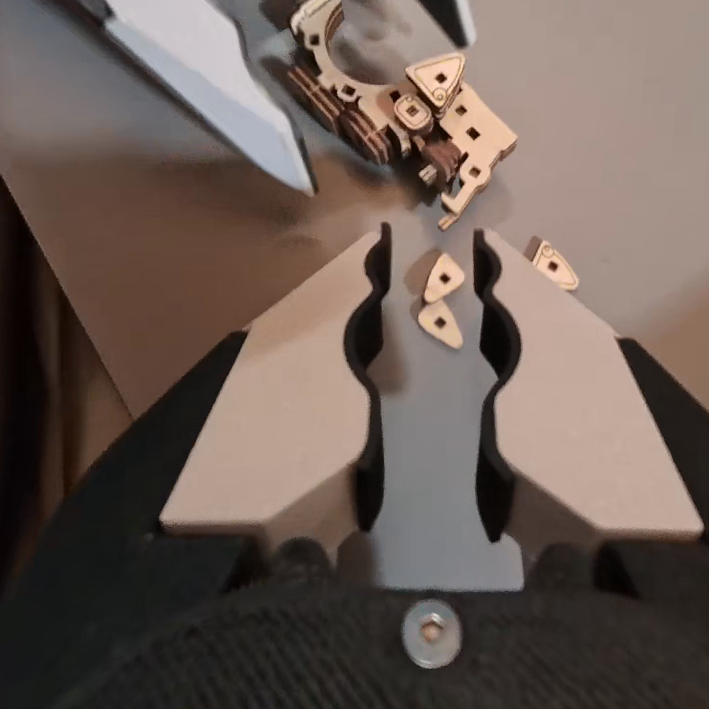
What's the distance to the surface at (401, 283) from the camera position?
About 6.7 inches.
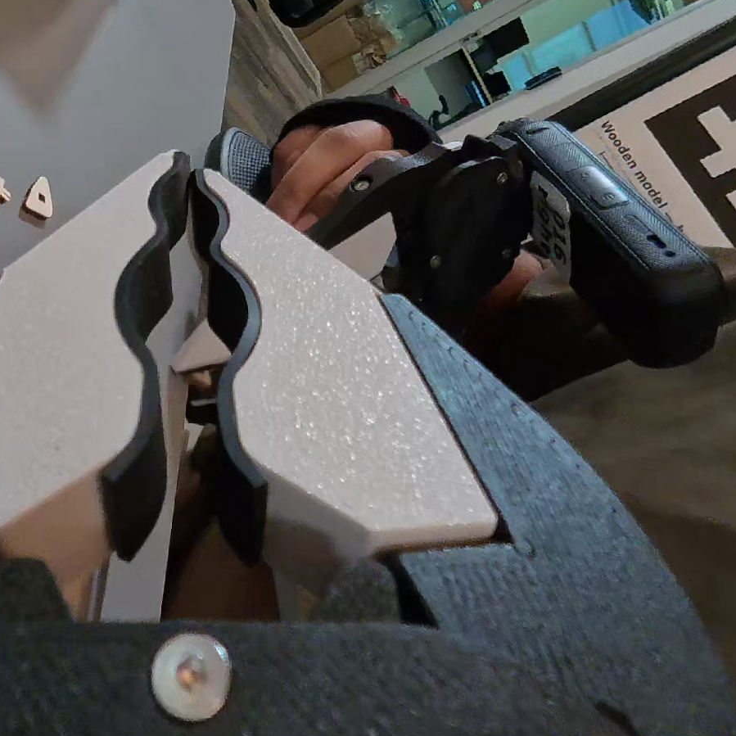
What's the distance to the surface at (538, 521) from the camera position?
About 3.0 inches.
